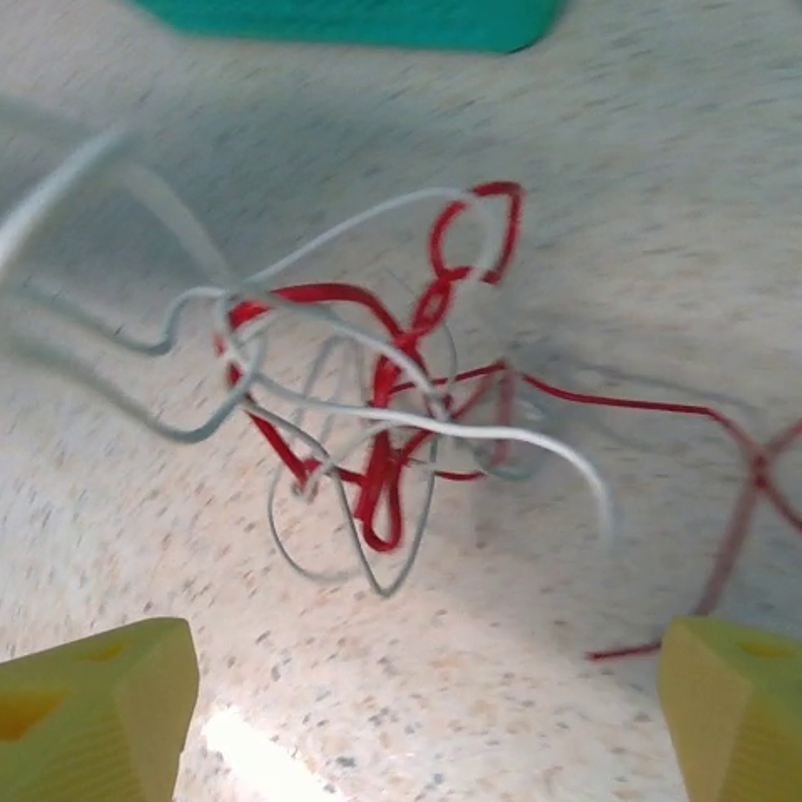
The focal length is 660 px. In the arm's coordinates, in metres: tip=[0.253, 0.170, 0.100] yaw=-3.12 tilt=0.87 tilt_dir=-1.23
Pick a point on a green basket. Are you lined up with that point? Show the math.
Green basket: pixel (490, 25)
Spot straight below the gripper: (548, 649)
Offset right in the picture ≈ 0.002 m
Offset up in the picture ≈ 0.194 m
Picture right, in the arm's axes = (cos(yaw), sin(yaw)) = (cos(-3.12), sin(-3.12)) = (-1.000, -0.022)
Picture up, in the arm's axes = (-sin(yaw), cos(yaw)) = (0.022, -1.000)
Move = offset right × picture right + offset up × picture up = 0.002 × (-1.000, -0.022) + 0.194 × (0.022, -1.000) = (0.002, -0.194) m
Goal = tip + move = (0.253, 0.170) + (0.002, -0.194) = (0.255, -0.024) m
Distance to move = √(0.002² + (-0.194)²) = 0.194 m
Lined up (within 0.02 m)? 0.194 ≥ 0.02, so no
